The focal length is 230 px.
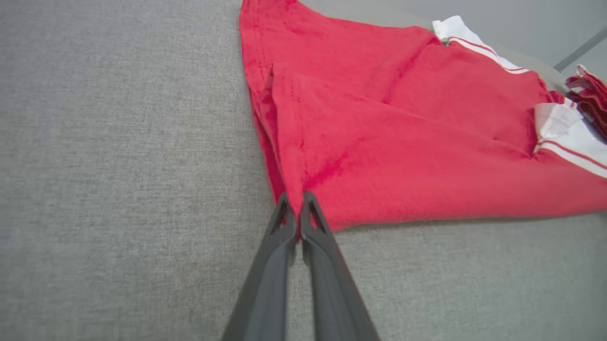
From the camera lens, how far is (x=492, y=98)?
249 mm

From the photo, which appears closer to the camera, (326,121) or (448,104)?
(326,121)

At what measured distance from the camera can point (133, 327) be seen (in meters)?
0.097

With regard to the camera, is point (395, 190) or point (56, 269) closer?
point (56, 269)

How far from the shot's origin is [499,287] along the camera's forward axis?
0.542 ft

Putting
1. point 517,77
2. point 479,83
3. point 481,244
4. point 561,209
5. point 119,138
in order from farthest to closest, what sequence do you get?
point 517,77
point 479,83
point 561,209
point 481,244
point 119,138

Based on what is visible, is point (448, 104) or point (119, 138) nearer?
point (119, 138)

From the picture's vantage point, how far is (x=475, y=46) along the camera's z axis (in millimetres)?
292

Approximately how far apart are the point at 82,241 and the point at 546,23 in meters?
1.229

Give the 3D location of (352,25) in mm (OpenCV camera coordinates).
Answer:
(49, -158, 233)

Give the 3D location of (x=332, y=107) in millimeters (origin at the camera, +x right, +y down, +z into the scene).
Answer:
(20, -52, 165)

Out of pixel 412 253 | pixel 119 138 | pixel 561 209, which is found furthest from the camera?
pixel 561 209

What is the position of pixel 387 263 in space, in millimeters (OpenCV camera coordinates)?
(52, 51, 144)

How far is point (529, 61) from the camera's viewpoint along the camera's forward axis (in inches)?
16.61

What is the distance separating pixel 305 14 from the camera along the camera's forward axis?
8.50 inches

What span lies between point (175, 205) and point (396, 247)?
0.134 metres

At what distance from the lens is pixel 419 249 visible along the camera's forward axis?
0.155 m

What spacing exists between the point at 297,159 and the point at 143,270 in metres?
0.093

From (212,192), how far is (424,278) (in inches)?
5.58

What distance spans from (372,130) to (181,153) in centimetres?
12.7

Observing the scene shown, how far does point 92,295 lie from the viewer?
9.7 cm

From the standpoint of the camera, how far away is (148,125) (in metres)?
0.133

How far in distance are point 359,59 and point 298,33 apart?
2.34 inches
